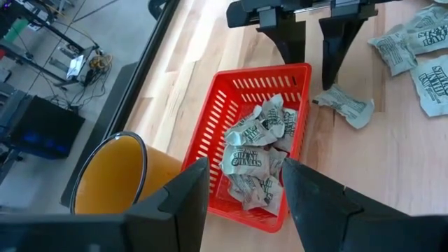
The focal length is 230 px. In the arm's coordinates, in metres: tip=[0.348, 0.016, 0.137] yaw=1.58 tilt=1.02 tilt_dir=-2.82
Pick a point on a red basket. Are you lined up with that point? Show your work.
Red basket: at (215, 117)
Where the gripper would land if lowered vertically: (302, 220)
Gap right in the picture ≈ -0.070 m
Gap up in the picture ≈ 0.114 m
Picture right, in the arm's axes = (cos(yaw), sin(yaw)) = (cos(1.58), sin(1.58)) = (-0.009, 1.000)
Picture up, in the arm's axes = (-sin(yaw), cos(yaw)) = (-1.000, -0.009)
Move = gap right × picture right + gap up × picture up = -0.070 × (-0.009, 1.000) + 0.114 × (-1.000, -0.009) = (-0.113, -0.071) m
Goal = tip + move = (0.348, 0.016) + (-0.113, -0.071) = (0.235, -0.055) m
Length of the move = √((-0.113)² + (-0.071)²) = 0.133 m
Lined up (within 0.02 m)? 0.133 ≥ 0.02, so no
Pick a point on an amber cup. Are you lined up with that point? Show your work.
Amber cup: at (111, 174)
Where the gripper would land if lowered vertically: (302, 220)
Gap right in the picture ≈ -0.199 m
Gap up in the picture ≈ 0.060 m
Picture right, in the arm's axes = (cos(yaw), sin(yaw)) = (cos(1.58), sin(1.58)) = (-0.009, 1.000)
Picture up, in the arm's axes = (-sin(yaw), cos(yaw)) = (-1.000, -0.009)
Move = gap right × picture right + gap up × picture up = -0.199 × (-0.009, 1.000) + 0.060 × (-1.000, -0.009) = (-0.058, -0.200) m
Goal = tip + move = (0.348, 0.016) + (-0.058, -0.200) = (0.290, -0.184) m
Length of the move = √((-0.058)² + (-0.200)²) = 0.208 m
Lined up (within 0.02 m)? 0.208 ≥ 0.02, so no
